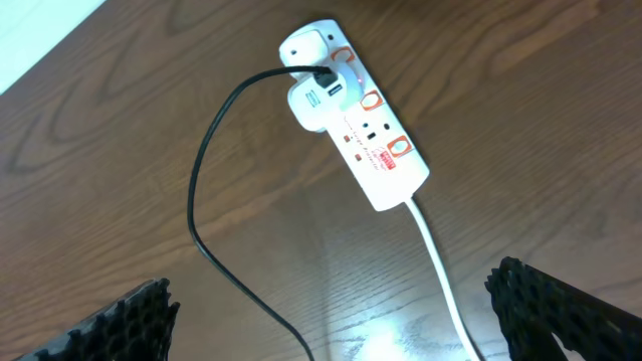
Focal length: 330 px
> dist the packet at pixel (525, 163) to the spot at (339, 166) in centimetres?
no packet visible
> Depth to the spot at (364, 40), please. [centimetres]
34.7 cm
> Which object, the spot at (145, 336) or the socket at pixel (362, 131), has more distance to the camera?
the socket at pixel (362, 131)
